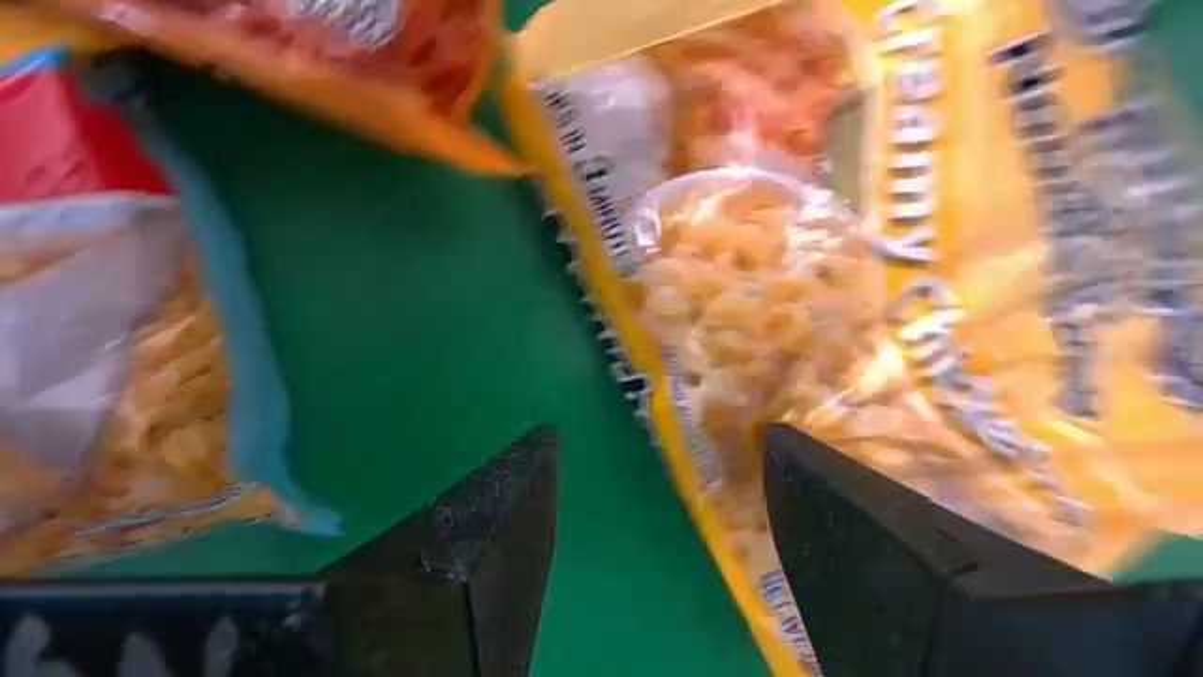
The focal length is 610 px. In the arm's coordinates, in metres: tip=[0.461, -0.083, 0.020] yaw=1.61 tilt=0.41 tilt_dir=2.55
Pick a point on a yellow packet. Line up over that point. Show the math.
Yellow packet: pixel (846, 320)
Spot straight below the gripper: (662, 451)
Gap right in the image ~ 0.029 m
Gap up in the image ~ 0.023 m
Image right, in the arm's axes = (cos(yaw), sin(yaw)) = (cos(1.61), sin(1.61)) = (-0.039, 0.999)
Image up, in the arm's axes = (-sin(yaw), cos(yaw)) = (-0.999, -0.039)
Move = gap right * image right + gap up * image up = 0.029 * (-0.039, 0.999) + 0.023 * (-0.999, -0.039) = (-0.024, 0.028) m
Target = tip + move = (0.461, -0.083) + (-0.024, 0.028) = (0.437, -0.055) m
Distance to move = sqrt((-0.024)**2 + 0.028**2) = 0.037 m
Lined up before moving (within 0.02 m)? 0.037 >= 0.02, so no
